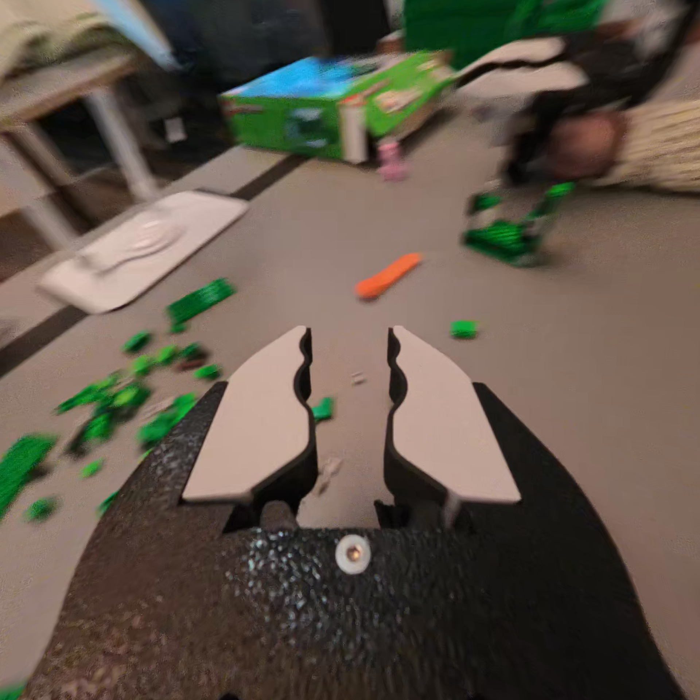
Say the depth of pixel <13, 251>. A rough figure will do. approx. 82 inches
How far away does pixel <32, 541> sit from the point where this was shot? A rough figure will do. approx. 7 inches
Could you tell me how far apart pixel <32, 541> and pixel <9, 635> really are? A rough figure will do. approx. 2 inches
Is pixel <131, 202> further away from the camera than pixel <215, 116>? no
